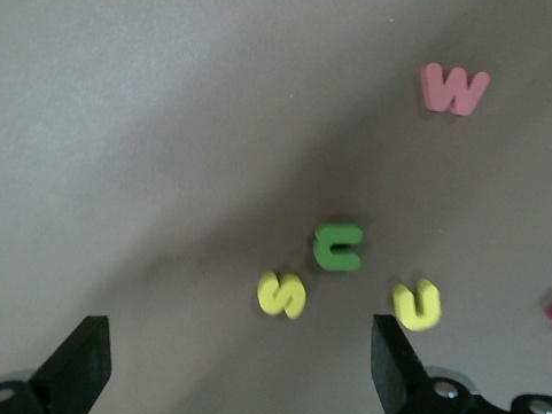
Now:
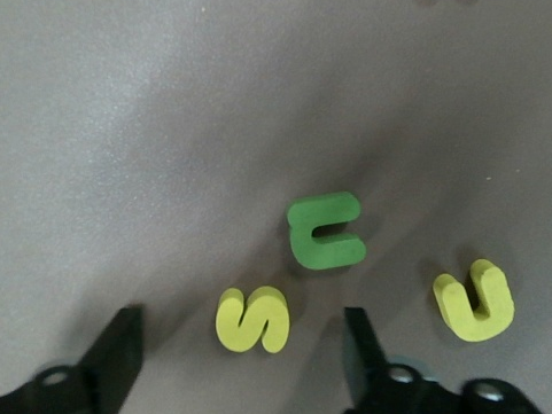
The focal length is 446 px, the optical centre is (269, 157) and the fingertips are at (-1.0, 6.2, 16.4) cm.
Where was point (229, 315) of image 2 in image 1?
[269, 289]
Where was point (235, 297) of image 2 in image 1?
[274, 278]
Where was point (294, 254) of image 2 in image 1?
[316, 257]
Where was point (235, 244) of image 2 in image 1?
[278, 245]
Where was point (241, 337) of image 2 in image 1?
[274, 305]
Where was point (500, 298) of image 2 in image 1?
[434, 306]
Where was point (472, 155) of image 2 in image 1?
[432, 215]
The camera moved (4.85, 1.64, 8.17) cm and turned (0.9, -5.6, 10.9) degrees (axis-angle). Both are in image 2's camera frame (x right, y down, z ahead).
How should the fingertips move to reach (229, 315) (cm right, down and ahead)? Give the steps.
In image 1: (269, 289)
Lens distortion: small
With the camera's turn undone = (269, 289) rotated by (-0.9, 5.6, -10.9) degrees = (339, 291)
Disparity in x = 339 − 229 = 110 px
Pixels from centre = 339 − 269 = 70 px
Depth = (focal length × move right − pixels from centre × move ahead) ÷ disparity = (446 × 4.85 − 70 × 8.17) ÷ 110 = (2163.1 − 571.9) ÷ 110 = 1591.2 ÷ 110 = 14.5 cm
Right of the camera = (x − centre x) × depth ÷ focal length = (229 − 269) × 14.5 ÷ 446 = -1.3 cm
Down from the camera = (y − centre y) × depth ÷ focal length = (315 − 157) × 14.5 ÷ 446 = 5.1 cm
Offset = (right, down, depth) − fingertips = (-1.3, 5.1, 14.5) − (-1.0, 6.2, 16.4) = (-0.3, -1.1, -1.9) cm
Would closing now pinch that exact spot? maybe
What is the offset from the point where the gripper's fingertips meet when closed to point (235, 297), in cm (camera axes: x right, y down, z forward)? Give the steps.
In image 1: (274, 278)
Lens distortion: small
With the camera's turn undone = (274, 278) rotated by (-0.9, 5.6, -10.9) degrees = (341, 279)
Disparity in x = 341 − 235 = 106 px
Pixels from centre = 341 − 269 = 72 px
Depth = (focal length × move right − pixels from centre × move ahead) ÷ disparity = (446 × 4.85 − 72 × 8.17) ÷ 106 = (2163.1 − 588.24) ÷ 106 = 1574.86 ÷ 106 = 14.9 cm
Right of the camera = (x − centre x) × depth ÷ focal length = (235 − 269) × 14.9 ÷ 446 = -1.1 cm
Down from the camera = (y − centre y) × depth ÷ focal length = (297 − 157) × 14.9 ÷ 446 = 4.7 cm
Offset = (right, down, depth) − fingertips = (-1.1, 4.7, 14.9) − (-1.0, 6.2, 16.4) = (-0.1, -1.5, -1.5) cm
Would closing now pinch that exact spot? maybe
